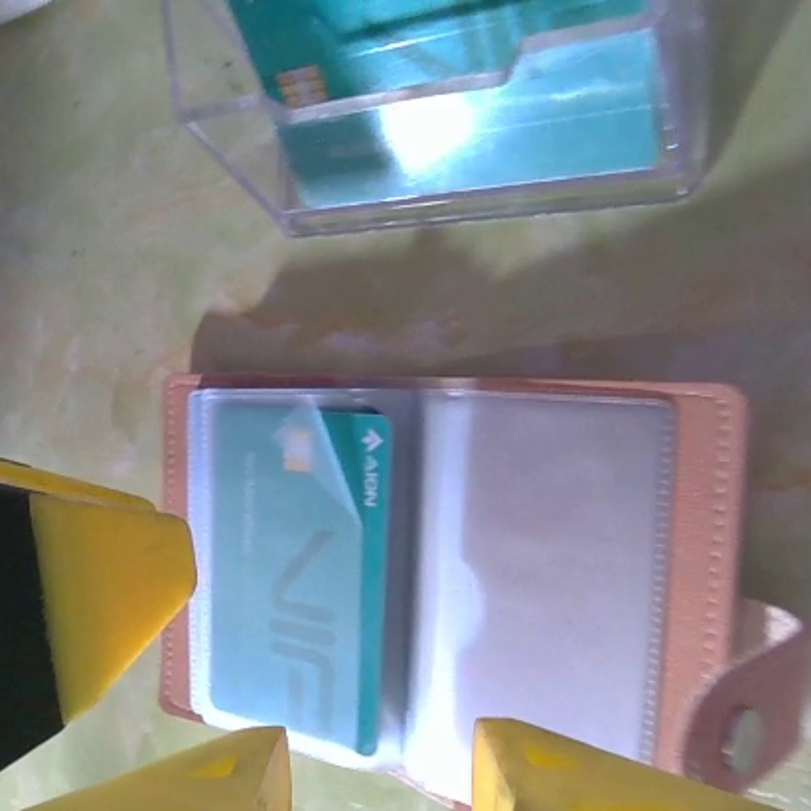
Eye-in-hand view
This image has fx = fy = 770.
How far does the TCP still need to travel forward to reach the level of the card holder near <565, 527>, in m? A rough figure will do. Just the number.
0.07

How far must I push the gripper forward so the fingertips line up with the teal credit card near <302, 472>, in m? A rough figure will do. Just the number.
0.11

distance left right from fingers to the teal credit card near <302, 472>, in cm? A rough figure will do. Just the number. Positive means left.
+2

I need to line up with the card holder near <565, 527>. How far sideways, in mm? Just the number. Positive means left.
-41

